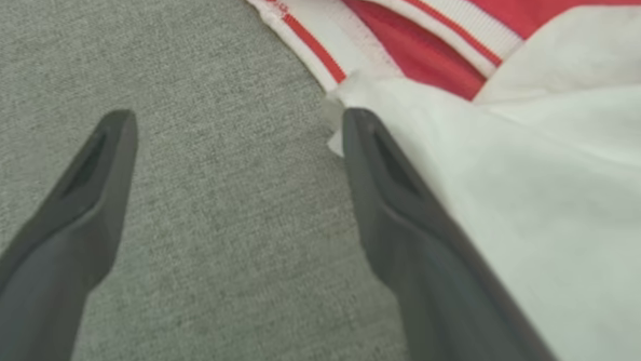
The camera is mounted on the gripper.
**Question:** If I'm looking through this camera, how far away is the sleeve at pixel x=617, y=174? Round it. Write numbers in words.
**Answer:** Fourteen centimetres.

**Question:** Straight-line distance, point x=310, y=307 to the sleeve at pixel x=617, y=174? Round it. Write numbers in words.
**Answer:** Eight centimetres.

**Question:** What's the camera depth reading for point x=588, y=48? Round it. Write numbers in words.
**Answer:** Fifteen centimetres.

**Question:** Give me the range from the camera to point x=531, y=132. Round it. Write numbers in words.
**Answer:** Fourteen centimetres.

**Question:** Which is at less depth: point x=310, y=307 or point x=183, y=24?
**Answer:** Point x=310, y=307.

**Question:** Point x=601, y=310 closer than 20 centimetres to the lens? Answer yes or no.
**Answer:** Yes.

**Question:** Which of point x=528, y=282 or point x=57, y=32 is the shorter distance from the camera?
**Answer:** Point x=528, y=282.

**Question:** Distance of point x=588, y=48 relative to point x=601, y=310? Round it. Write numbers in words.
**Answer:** Seven centimetres.

